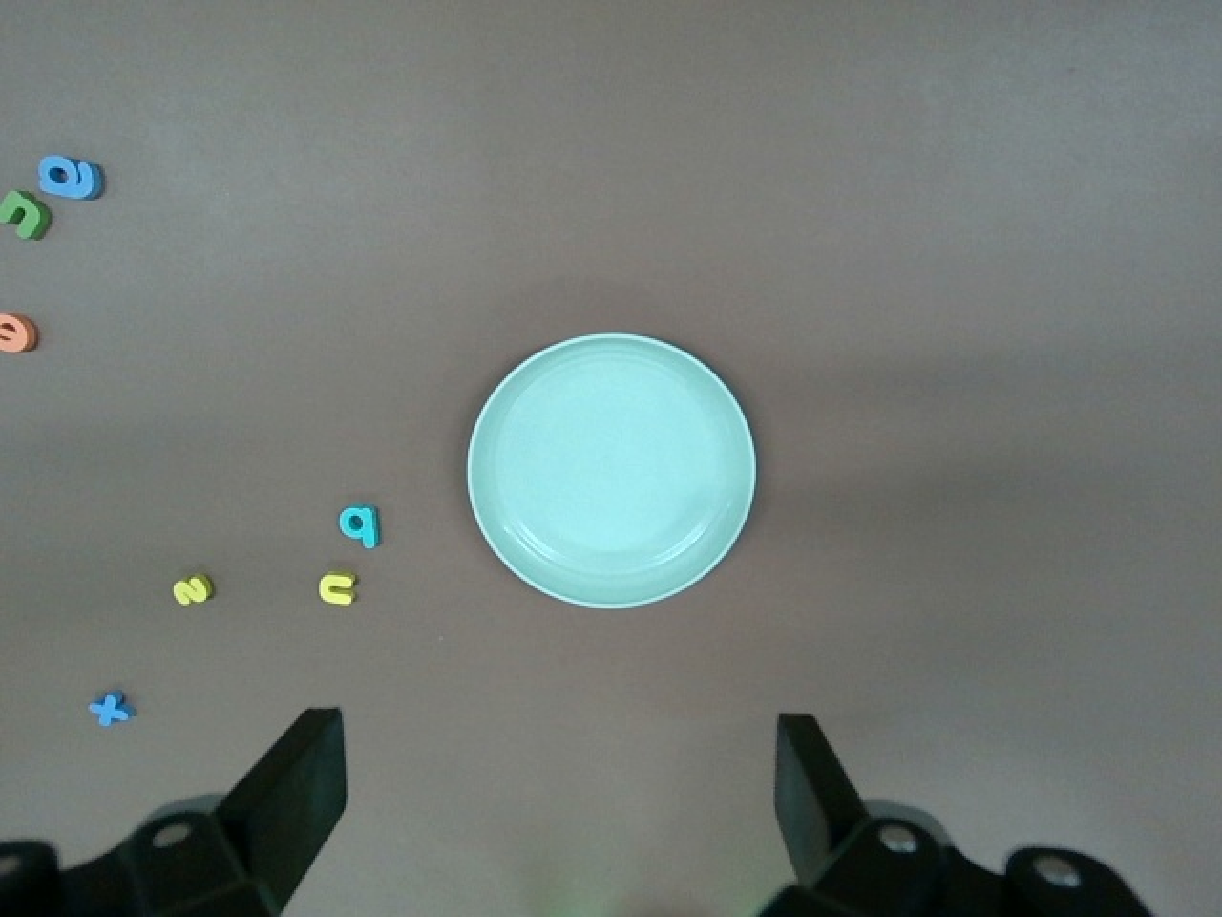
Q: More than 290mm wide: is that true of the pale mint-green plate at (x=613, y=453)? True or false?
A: false
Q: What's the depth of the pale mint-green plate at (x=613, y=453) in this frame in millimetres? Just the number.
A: 526
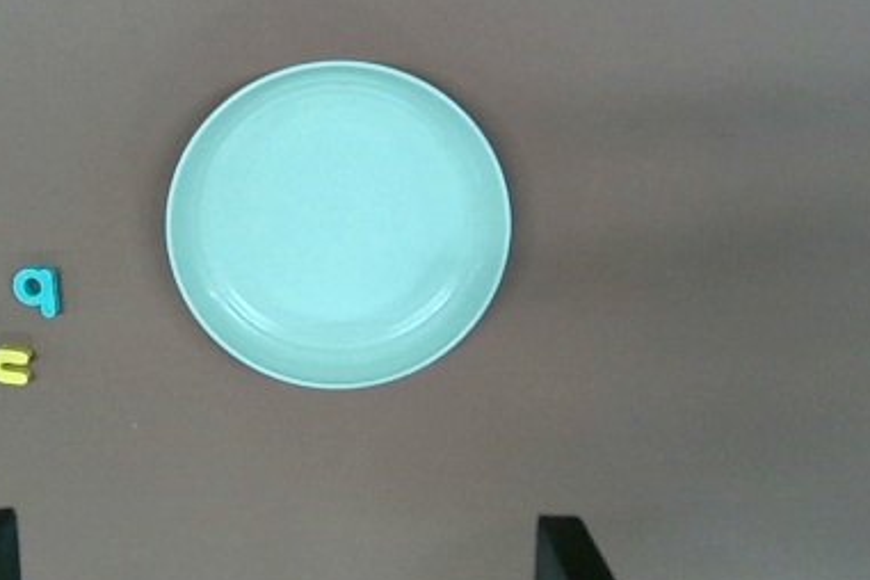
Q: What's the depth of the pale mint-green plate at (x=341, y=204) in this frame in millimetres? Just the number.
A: 526
